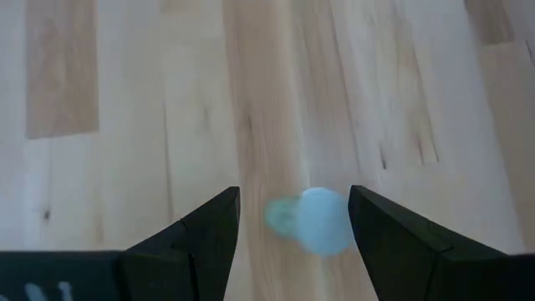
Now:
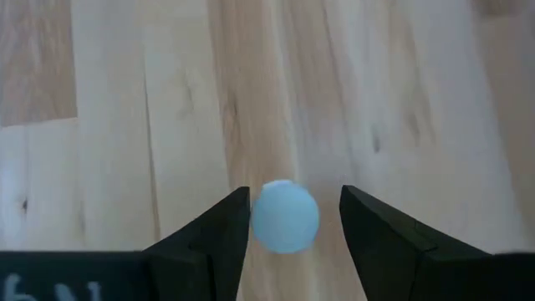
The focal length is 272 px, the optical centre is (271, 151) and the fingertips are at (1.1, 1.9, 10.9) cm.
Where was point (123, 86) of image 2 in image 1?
[143, 102]
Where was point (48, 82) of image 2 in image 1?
[72, 98]
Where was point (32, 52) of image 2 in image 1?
[58, 71]
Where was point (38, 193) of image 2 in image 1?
[60, 201]
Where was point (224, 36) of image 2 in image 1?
[240, 56]
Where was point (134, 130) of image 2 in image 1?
[152, 143]
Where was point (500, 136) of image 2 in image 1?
[502, 154]
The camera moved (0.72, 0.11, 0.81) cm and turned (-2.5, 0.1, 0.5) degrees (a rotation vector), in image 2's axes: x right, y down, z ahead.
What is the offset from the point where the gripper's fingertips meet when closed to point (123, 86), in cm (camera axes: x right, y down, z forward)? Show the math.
Same point in image 1: (143, 102)
Lens distortion: small
With the camera's turn undone = (143, 102) rotated by (2.5, -0.1, -0.5) degrees = (141, 91)
Parallax in x = 141 - 123 = 18 px
Pixels from centre = 141 - 271 = -130 px
Depth = (focal length × move right - pixels from centre × move ahead) / parallax = (272 × 0.72 - (-130) × 0.81) / 18 = (195.84 - (-105.3)) / 18 = 301.14 / 18 = 16.7 cm
Right of the camera = (x - centre x) × depth / focal length = (123 - 271) × 16.7 / 272 = -9.1 cm
Down from the camera = (y - centre y) × depth / focal length = (86 - 151) × 16.7 / 272 = -4.0 cm
Offset = (right, down, depth) - fingertips = (-9.1, -4.0, 16.7) - (1.1, 1.9, 10.9) = (-10.2, -5.9, 5.8) cm
Is that point where the fingertips would close? no
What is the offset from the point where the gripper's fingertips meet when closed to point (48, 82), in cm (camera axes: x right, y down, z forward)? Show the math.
Same point in image 1: (72, 98)
Lens distortion: small
With the camera's turn undone = (72, 98) rotated by (2.5, -0.1, -0.5) degrees = (69, 87)
Parallax in x = 69 - 48 = 21 px
Pixels from centre = 69 - 271 = -202 px
Depth = (focal length × move right - pixels from centre × move ahead) / parallax = (272 × 0.72 - (-202) × 0.81) / 21 = (195.84 - (-163.62)) / 21 = 359.46 / 21 = 17.1 cm
Right of the camera ≈ -14.3 cm
Down from the camera ≈ -4.4 cm
Offset = (right, down, depth) - fingertips = (-14.3, -4.4, 17.1) - (1.1, 1.9, 10.9) = (-15.4, -6.3, 6.2) cm
Is that point where the fingertips would close? no
